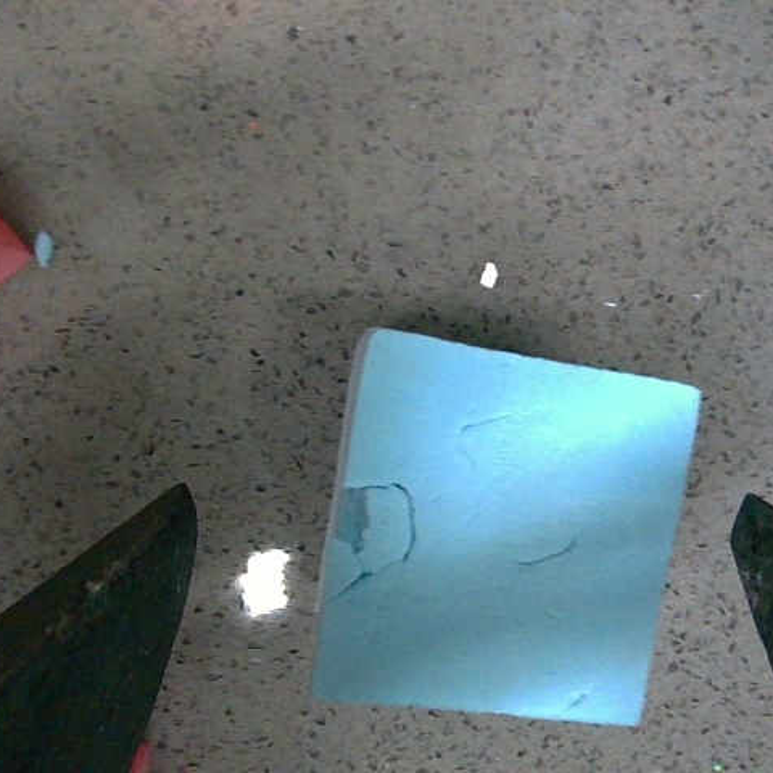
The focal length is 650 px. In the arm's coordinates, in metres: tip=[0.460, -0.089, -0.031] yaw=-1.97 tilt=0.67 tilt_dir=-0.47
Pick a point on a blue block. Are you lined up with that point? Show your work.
Blue block: at (508, 503)
Where the gripper would land if lowered vertically: (464, 512)
Gap right in the picture ≈ 0.008 m
Gap up in the picture ≈ 0.002 m
Picture right, in the arm's axes = (cos(yaw), sin(yaw)) = (cos(-1.97), sin(-1.97)) = (-0.389, -0.921)
Picture up, in the arm's axes = (-sin(yaw), cos(yaw)) = (0.921, -0.389)
Move = gap right × picture right + gap up × picture up = 0.008 × (-0.389, -0.921) + 0.002 × (0.921, -0.389) = (-0.001, -0.008) m
Goal = tip + move = (0.460, -0.089) + (-0.001, -0.008) = (0.459, -0.097) m
Length of the move = √((-0.001)² + (-0.008)²) = 0.008 m
Lined up (within 0.02 m)? 0.008 < 0.02, so yes
